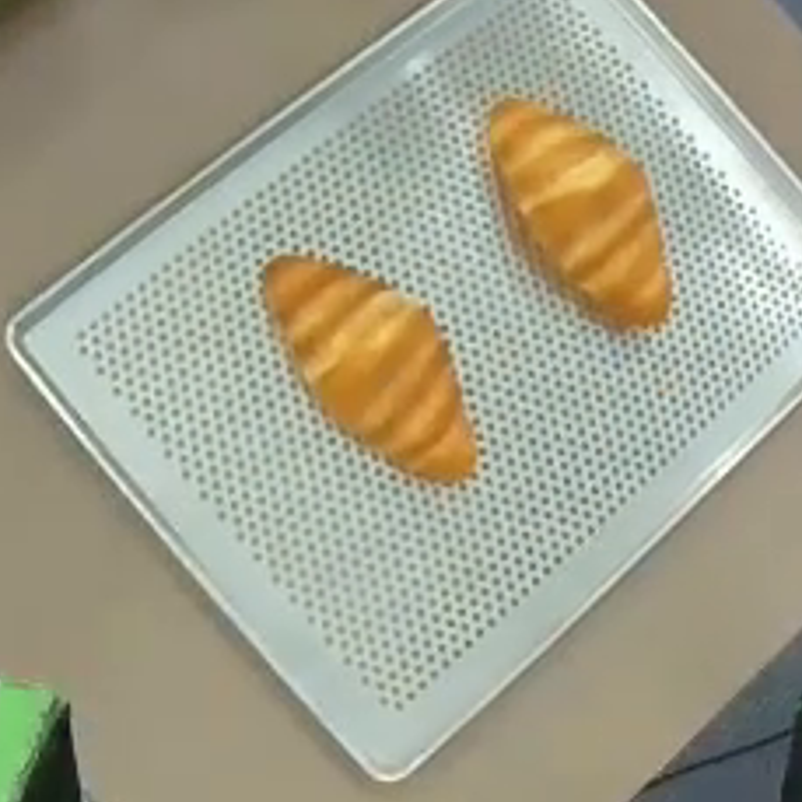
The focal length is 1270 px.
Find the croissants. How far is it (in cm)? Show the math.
Position in the image: (372, 369)
Endpoints: (300, 257), (461, 482)
Apparent size = sqrt((461 - 300)**2 + (482 - 257)**2) = 277 px
Actual size ~ 14.0 cm
Depth = focal length * actual size / apparent size = 1270 * 14.0 / 277 = 64.2 cm
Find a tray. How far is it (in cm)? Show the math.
Position in the image: (716, 397)
Endpoints: (273, 119), (644, 553)
Apparent size = sqrt((644 - 273)**2 + (553 - 119)**2) = 571 px
Actual size ~ 30.9 cm
Depth = focal length * actual size / apparent size = 1270 * 30.9 / 571 = 68.7 cm
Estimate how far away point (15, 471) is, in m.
0.627
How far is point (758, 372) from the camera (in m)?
0.707
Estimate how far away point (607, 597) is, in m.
0.662
